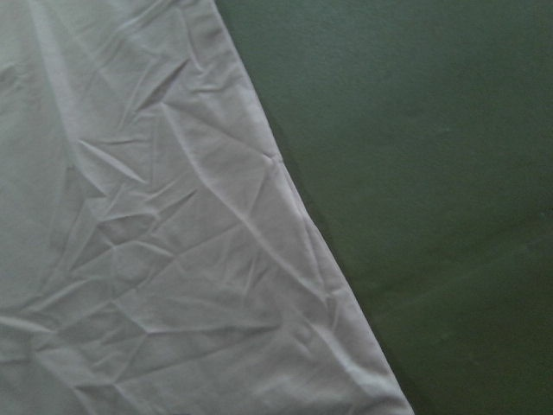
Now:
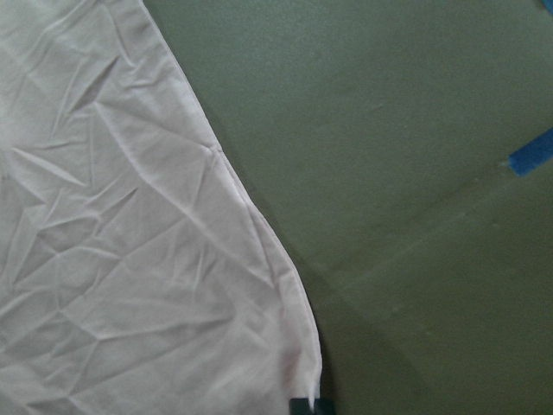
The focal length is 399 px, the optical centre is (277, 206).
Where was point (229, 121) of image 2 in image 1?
[291, 132]
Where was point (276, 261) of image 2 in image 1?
[328, 275]
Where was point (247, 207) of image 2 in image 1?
[303, 219]
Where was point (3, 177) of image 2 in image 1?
[69, 168]
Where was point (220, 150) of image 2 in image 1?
[281, 161]
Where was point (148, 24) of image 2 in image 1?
[219, 30]
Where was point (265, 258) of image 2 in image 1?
[318, 271]
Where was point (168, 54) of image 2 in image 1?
[237, 61]
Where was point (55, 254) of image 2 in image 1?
[112, 246]
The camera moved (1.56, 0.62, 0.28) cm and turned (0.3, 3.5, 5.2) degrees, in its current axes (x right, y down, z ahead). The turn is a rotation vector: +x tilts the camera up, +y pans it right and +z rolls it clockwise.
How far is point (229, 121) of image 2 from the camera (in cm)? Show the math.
Match in image 1: (291, 132)
Lens distortion: small
With the camera's turn undone = (291, 132) rotated by (-0.3, -3.5, -5.2) degrees = (260, 134)
Shift in x = 260 - 229 = 31 px
Pixels from centre = 260 - 277 = -17 px
Depth = (focal length · move right - pixels from centre · move ahead) / shift = (399 · 1.56 - (-17) · 0.28) / 31 = (622.44 - (-4.76)) / 31 = 627.2 / 31 = 20.2 cm
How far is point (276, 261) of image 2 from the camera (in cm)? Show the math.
Match in image 1: (328, 275)
Lens distortion: small
With the camera's turn undone = (328, 275) rotated by (-0.3, -3.5, -5.2) degrees = (310, 273)
Shift in x = 310 - 276 = 34 px
Pixels from centre = 310 - 277 = 33 px
Depth = (focal length · move right - pixels from centre · move ahead) / shift = (399 · 1.56 - 33 · 0.28) / 34 = (622.44 - 9.24) / 34 = 613.2 / 34 = 18.0 cm
